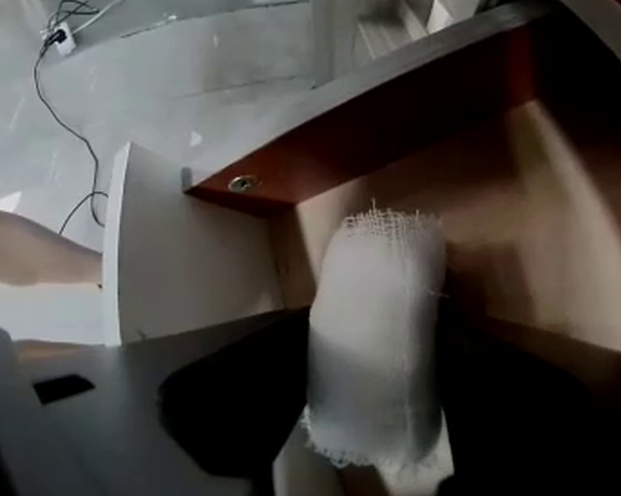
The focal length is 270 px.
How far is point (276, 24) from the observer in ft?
2.009

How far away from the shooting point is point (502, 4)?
0.175 feet

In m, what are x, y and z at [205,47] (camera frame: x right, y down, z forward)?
(-0.340, -0.555, 0.664)

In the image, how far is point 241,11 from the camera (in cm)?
56.8

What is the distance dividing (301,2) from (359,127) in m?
0.771

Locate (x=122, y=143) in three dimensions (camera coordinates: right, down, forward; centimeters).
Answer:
(-64.1, -30.4, 81.6)

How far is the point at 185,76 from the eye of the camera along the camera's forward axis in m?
0.755

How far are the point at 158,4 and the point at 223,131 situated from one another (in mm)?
477

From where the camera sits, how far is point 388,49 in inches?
20.81

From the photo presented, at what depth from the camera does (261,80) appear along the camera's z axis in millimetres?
809

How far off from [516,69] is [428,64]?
40 millimetres

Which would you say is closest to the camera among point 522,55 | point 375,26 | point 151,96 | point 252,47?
point 522,55

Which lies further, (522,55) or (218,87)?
(218,87)

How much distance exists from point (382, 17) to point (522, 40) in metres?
0.758

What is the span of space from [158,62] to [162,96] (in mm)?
143

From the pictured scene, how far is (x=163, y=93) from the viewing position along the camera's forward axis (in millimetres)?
804

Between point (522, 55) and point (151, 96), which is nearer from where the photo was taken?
point (522, 55)

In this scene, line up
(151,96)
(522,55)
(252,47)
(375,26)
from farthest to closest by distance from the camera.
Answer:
(151,96)
(252,47)
(375,26)
(522,55)

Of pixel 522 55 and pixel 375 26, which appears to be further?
pixel 375 26

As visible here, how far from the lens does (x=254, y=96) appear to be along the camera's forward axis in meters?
0.815

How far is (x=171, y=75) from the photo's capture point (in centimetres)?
73.9

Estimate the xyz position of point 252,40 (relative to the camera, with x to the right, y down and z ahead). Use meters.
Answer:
(-0.200, -0.583, 0.659)

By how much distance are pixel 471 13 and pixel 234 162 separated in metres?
0.109
